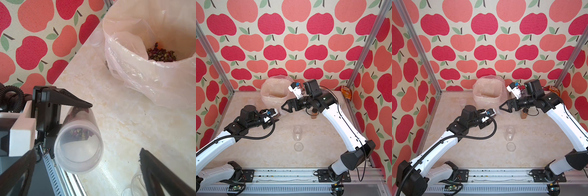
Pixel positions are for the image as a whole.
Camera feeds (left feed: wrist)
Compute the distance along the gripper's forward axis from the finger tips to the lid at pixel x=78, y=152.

2.4cm

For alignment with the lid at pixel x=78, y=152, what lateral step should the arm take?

left 1.1cm

